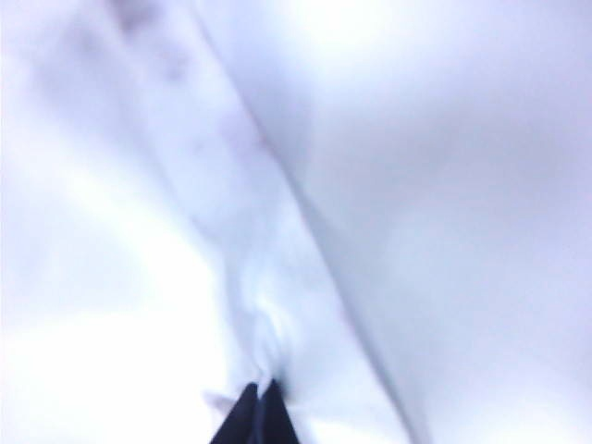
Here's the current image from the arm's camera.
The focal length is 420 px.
The spot at 122,217 and the spot at 267,390: which of them is farther from the lens? Answer in a sentence.
Of the spot at 122,217 and the spot at 267,390, the one with the larger depth is the spot at 122,217.
Could you tell me how far apart the spot at 267,390 and the spot at 122,217 really are? Answer in a sentence.
In the real scene, the spot at 267,390 and the spot at 122,217 are separated by 6.4 centimetres, point to point.
